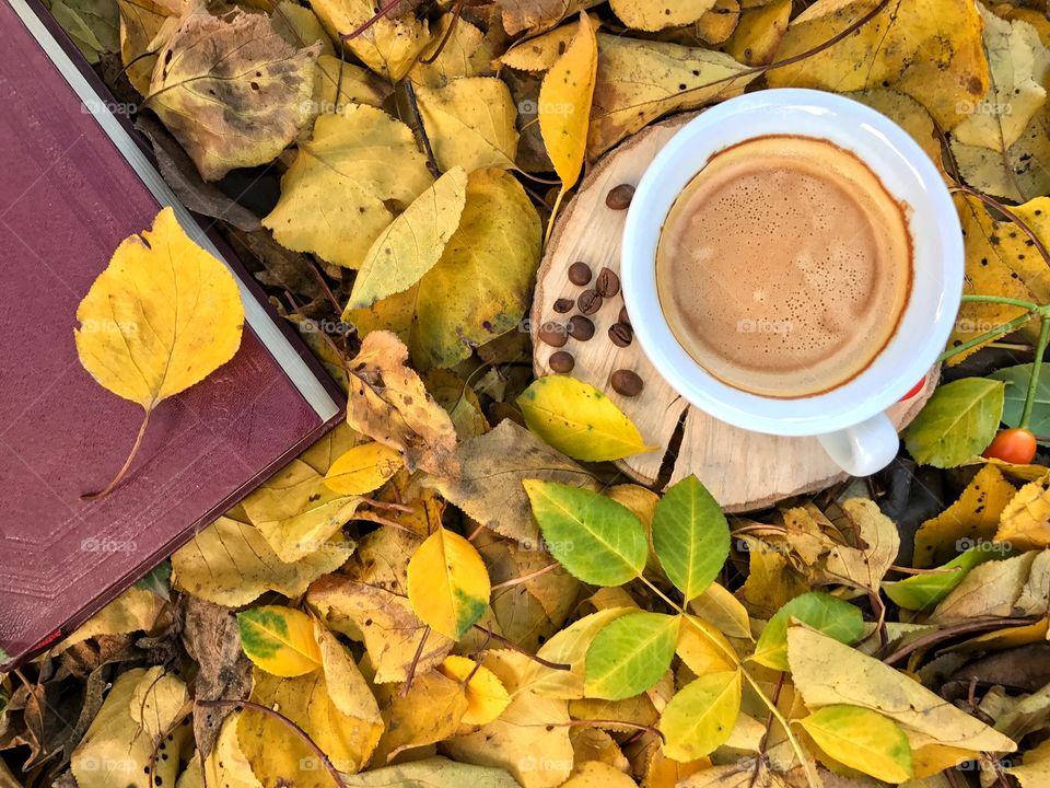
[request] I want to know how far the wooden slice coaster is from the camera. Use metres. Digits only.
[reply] 0.397
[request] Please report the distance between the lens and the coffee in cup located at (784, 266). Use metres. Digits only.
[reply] 0.389
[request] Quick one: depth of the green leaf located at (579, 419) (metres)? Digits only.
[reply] 0.394
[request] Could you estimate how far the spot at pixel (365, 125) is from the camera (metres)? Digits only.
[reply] 0.401
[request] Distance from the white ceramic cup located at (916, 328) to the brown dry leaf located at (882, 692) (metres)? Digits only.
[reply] 0.107
